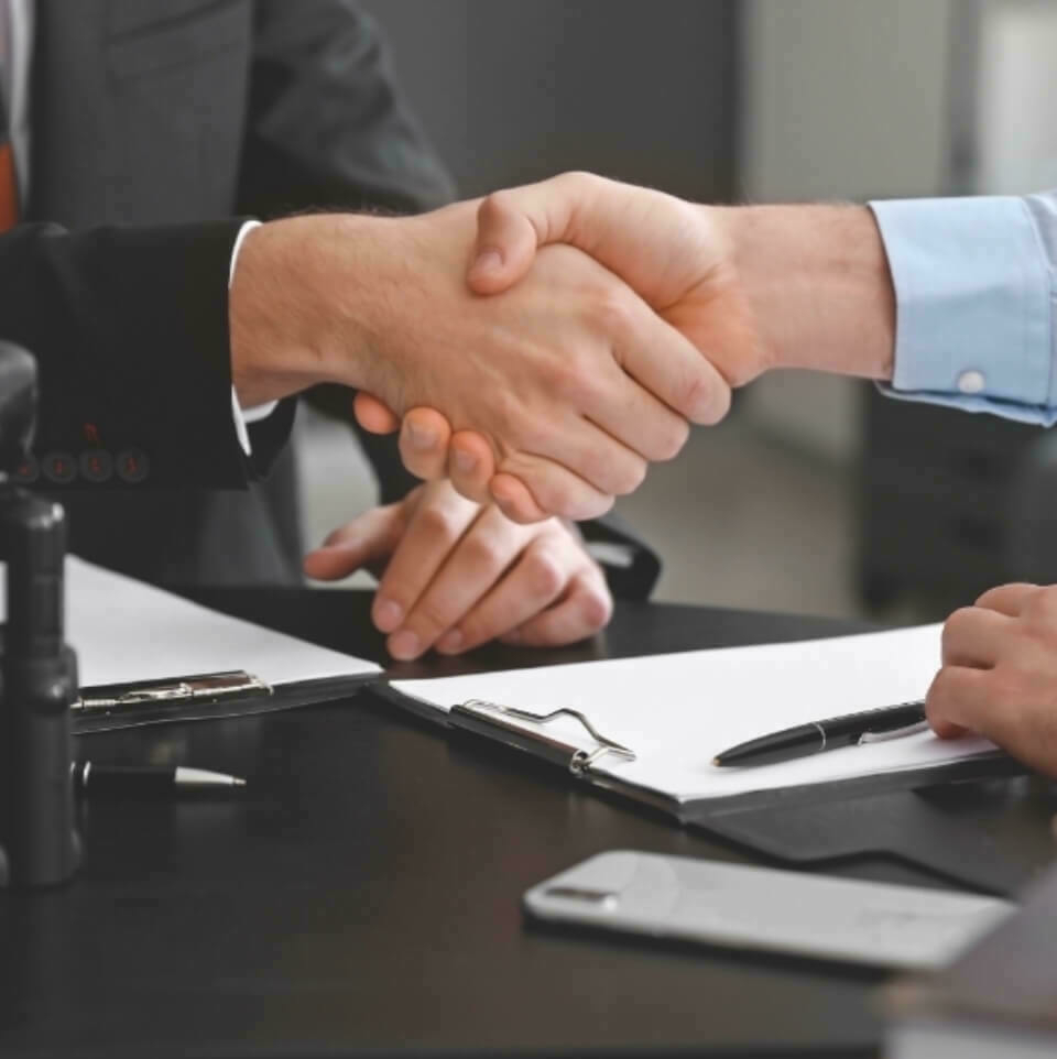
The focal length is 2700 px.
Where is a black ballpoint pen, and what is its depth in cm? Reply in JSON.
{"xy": [827, 735], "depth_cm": 92.7}
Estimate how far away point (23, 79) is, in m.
1.491
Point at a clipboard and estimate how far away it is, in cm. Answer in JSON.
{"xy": [782, 810], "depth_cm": 86.5}
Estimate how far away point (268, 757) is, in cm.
94.6
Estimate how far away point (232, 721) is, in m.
0.997
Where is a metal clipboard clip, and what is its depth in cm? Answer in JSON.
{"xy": [170, 694], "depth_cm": 101.5}
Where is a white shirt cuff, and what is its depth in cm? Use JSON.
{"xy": [237, 410], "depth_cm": 116.2}
